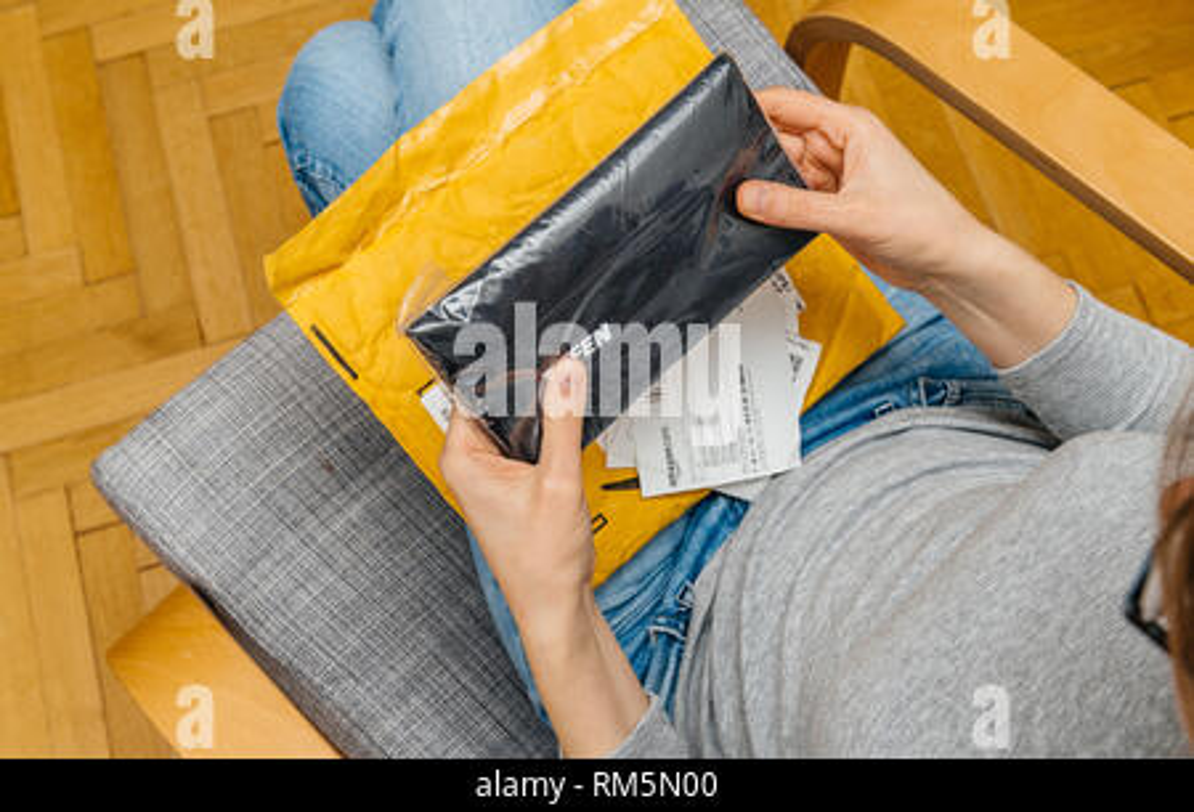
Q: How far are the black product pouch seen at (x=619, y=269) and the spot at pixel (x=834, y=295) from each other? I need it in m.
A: Roughly 0.162 m.
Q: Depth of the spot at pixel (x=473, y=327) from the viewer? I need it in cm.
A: Roughly 66.3 cm.
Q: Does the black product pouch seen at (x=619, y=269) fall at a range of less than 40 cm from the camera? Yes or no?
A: No.
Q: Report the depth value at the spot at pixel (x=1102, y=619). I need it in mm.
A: Roughly 589 mm.
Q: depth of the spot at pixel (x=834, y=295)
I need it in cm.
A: Roughly 78.2 cm.
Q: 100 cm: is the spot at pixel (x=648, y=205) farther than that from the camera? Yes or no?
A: No.
